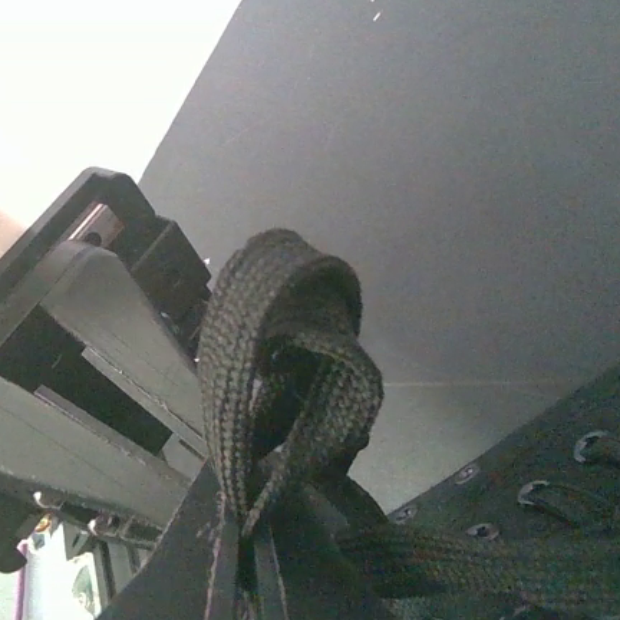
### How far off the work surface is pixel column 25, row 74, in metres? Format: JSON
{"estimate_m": 0.152}

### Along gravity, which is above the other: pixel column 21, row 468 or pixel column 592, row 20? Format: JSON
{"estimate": "pixel column 21, row 468"}

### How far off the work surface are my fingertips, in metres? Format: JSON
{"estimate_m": 0.126}

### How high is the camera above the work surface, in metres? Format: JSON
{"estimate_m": 0.187}

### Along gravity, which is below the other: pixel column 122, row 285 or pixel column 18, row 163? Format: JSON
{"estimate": "pixel column 18, row 163"}

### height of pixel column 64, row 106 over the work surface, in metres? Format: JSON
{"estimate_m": 0.101}

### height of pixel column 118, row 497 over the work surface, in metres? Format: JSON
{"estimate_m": 0.137}

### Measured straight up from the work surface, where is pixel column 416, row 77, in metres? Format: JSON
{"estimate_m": 0.000}

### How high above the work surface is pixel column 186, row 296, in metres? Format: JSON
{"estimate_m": 0.110}

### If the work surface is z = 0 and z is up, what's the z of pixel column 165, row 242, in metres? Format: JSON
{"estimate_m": 0.125}

